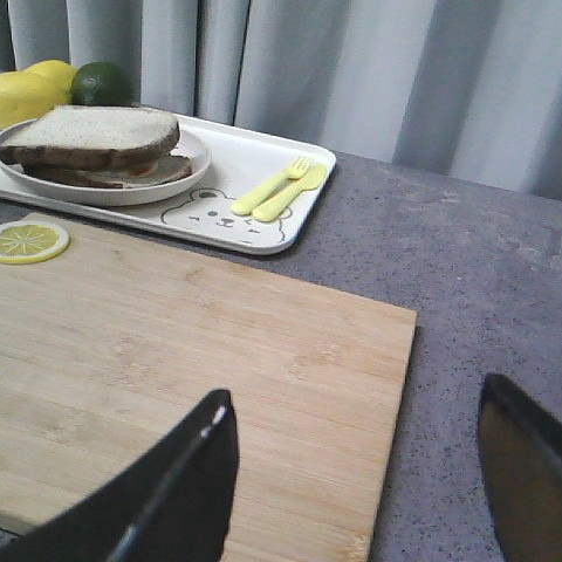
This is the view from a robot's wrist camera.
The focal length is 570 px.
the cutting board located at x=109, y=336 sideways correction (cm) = 16 left
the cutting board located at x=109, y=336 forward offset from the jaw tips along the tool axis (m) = 0.23
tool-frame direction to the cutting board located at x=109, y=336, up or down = down
